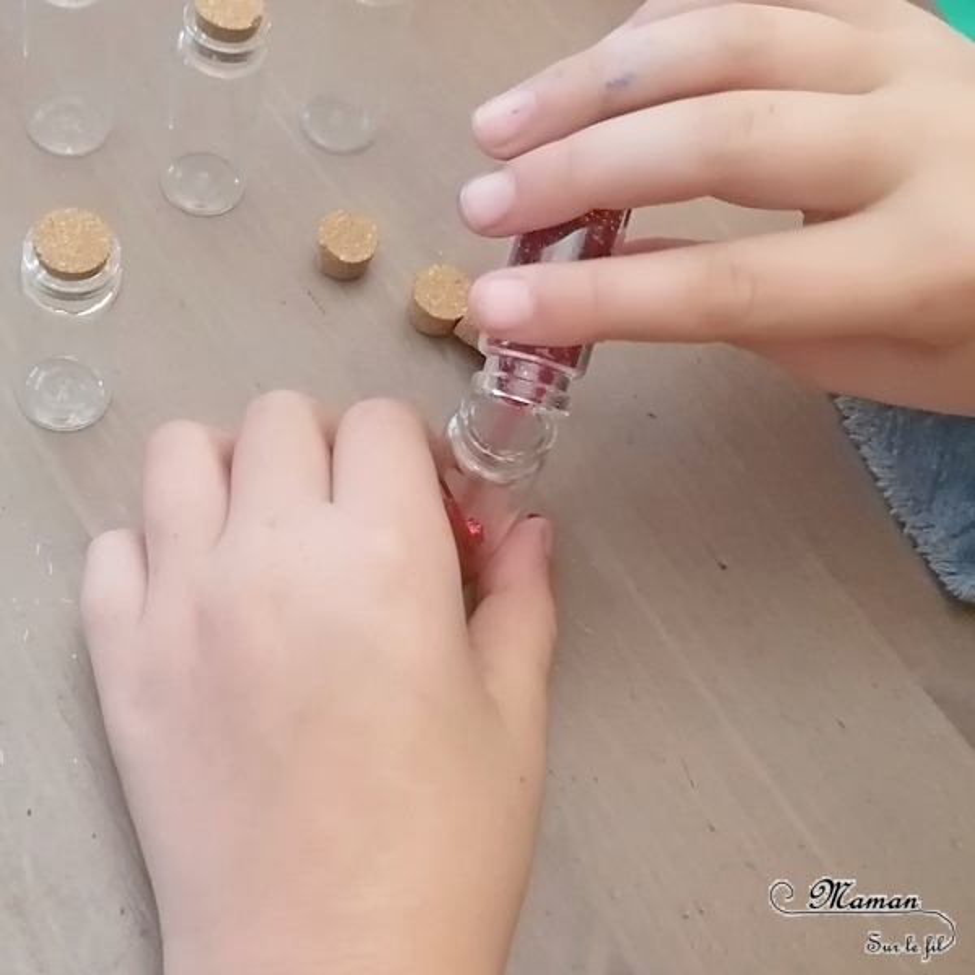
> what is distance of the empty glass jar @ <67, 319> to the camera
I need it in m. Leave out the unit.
0.364
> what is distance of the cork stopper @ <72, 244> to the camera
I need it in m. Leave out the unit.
0.344
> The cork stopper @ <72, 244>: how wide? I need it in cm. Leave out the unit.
1.6
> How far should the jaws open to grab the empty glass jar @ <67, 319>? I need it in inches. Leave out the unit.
0.7
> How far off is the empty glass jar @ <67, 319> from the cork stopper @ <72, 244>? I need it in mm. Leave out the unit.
24
